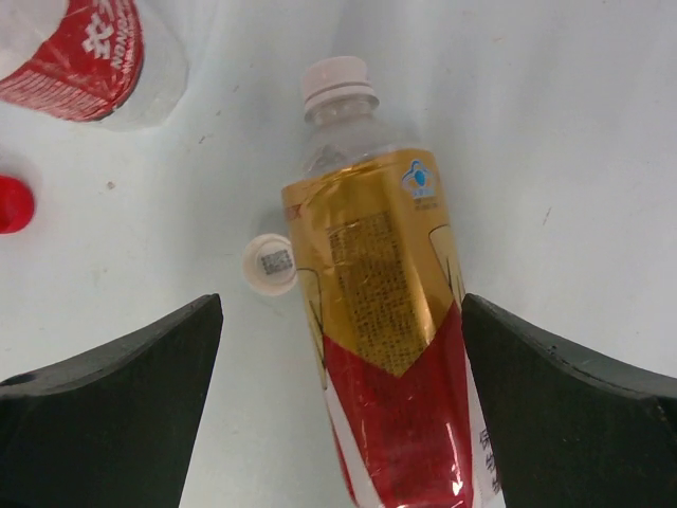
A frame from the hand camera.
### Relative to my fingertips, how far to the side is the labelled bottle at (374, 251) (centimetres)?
right 1.2 centimetres

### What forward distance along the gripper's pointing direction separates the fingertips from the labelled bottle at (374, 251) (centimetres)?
~0.7 centimetres

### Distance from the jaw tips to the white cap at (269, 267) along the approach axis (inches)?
~2.0 inches

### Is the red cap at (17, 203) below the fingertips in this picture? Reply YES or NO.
NO

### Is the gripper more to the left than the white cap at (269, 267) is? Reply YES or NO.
NO

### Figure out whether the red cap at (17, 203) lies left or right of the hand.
left

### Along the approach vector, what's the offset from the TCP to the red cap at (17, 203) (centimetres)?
~8.0 centimetres

